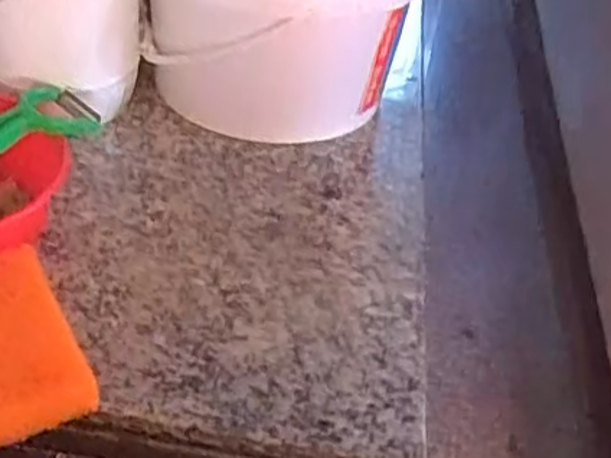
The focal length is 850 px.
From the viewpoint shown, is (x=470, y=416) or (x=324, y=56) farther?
(x=470, y=416)

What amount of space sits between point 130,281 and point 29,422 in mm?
138

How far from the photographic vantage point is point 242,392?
48.8 centimetres

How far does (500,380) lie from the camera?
1.689 meters

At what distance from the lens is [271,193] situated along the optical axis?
2.140ft

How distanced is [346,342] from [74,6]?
0.997ft

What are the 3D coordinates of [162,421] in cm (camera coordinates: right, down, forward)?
(-8.0, 10.7, 46.8)

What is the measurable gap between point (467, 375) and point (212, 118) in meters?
0.997

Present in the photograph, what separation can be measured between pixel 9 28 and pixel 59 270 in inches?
7.78

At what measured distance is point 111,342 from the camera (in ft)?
1.652

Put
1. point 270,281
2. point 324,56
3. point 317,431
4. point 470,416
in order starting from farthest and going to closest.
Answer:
point 470,416, point 324,56, point 270,281, point 317,431

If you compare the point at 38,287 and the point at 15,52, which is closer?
the point at 38,287

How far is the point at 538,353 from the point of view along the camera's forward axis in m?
1.770

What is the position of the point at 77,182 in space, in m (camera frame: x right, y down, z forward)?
(-0.172, -0.035, 0.628)

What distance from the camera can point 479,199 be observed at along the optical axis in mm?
1552

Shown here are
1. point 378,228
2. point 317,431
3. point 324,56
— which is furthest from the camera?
point 324,56

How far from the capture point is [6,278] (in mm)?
495

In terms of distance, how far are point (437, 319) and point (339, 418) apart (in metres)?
1.252

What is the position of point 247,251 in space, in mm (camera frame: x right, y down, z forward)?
(-40, 16, 586)

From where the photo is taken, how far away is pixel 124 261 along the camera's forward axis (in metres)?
0.567

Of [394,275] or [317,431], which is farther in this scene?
[394,275]

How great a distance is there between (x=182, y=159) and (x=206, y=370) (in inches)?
9.04

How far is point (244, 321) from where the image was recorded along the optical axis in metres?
0.536
